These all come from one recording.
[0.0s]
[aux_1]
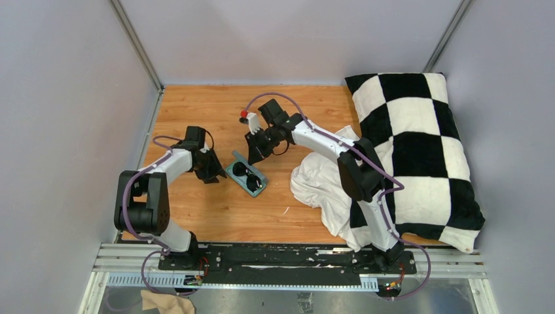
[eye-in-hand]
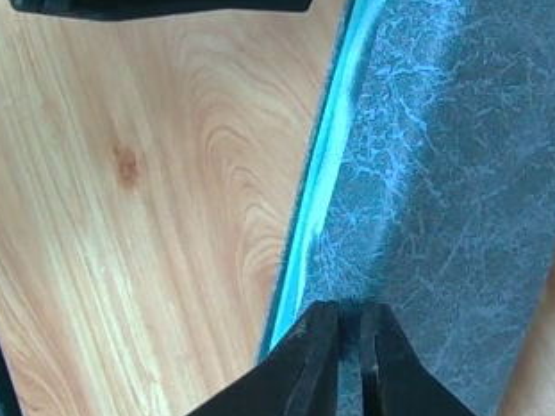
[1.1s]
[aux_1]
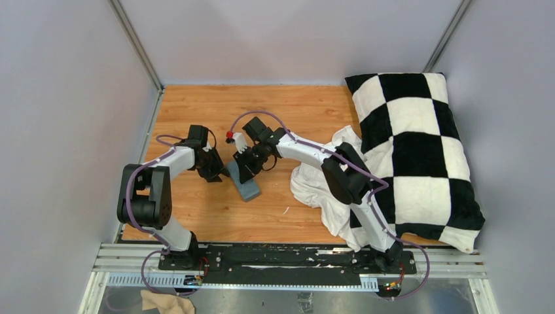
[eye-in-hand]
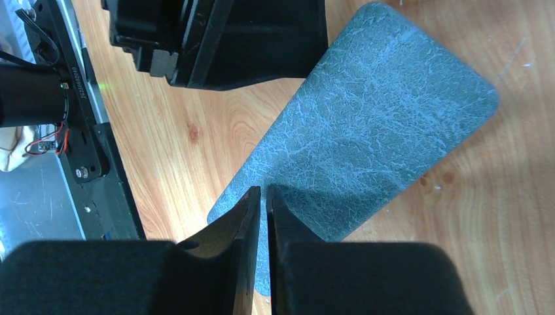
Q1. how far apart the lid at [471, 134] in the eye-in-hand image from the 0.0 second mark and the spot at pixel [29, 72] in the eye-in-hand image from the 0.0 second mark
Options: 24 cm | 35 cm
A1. 24 cm

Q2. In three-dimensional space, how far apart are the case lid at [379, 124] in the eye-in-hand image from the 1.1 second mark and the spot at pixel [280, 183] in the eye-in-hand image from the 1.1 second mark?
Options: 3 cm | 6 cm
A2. 6 cm

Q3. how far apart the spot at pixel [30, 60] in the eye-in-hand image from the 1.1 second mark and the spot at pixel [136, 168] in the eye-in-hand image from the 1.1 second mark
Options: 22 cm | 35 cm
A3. 22 cm

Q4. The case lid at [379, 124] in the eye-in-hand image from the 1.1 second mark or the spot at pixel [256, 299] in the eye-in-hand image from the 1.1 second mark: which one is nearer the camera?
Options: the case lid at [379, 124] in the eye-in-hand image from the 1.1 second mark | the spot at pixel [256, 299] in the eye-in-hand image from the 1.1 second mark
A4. the spot at pixel [256, 299] in the eye-in-hand image from the 1.1 second mark

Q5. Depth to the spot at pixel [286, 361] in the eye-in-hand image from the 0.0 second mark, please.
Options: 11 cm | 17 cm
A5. 11 cm

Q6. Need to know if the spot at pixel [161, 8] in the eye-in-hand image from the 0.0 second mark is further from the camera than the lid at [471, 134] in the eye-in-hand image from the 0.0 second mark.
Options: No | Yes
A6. Yes

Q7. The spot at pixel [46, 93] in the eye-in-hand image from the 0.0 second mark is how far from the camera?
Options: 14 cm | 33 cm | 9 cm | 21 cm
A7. 33 cm

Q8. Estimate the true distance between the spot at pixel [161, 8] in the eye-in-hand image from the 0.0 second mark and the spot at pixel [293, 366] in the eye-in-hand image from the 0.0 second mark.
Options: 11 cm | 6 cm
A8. 11 cm

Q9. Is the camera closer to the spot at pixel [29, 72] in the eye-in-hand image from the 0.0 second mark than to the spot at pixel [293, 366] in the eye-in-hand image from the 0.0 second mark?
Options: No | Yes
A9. No

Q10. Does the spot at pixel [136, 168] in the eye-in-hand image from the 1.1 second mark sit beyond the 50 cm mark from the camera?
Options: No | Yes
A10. No

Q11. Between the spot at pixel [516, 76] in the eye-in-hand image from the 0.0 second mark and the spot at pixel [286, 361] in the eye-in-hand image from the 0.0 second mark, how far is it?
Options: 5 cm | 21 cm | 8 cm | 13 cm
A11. 8 cm

